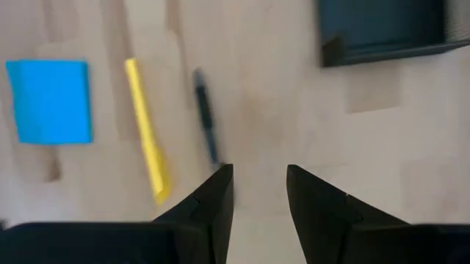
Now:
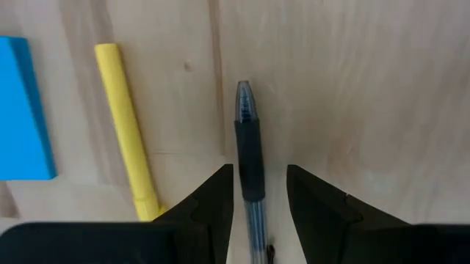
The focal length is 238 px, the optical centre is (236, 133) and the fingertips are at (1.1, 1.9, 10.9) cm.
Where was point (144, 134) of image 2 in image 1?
[148, 103]
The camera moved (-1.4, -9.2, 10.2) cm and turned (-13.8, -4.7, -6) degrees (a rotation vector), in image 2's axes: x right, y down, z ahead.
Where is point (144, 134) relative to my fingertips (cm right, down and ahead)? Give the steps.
In image 1: (148, 103)
Lens distortion: small
Corrected for the turn = (148, 103) rotated by (13.8, 4.7, 6) degrees = (171, 35)
Shift in y = 35 - 134 = -99 px
Pixels from centre = 35 - 133 = -98 px
Depth = (focal length · move down - pixels from centre · move ahead) / shift = (238 · (-9.2) - (-98) · 10.2) / (-99) = (-2189.6 - (-999.6)) / (-99) = -1190 / (-99) = 12.0 cm
Right of the camera = (x - centre x) · depth / focal length = (144 - 236) · 12.0 / 238 = -4.6 cm
Down from the camera = (y - centre y) · depth / focal length = (134 - 133) · 12.0 / 238 = 0.1 cm
Offset = (right, down, depth) - fingertips = (-4.6, 0.1, 12.0) - (1.1, 1.9, 10.9) = (-5.7, -1.8, 1.1) cm
Between the fingers? no
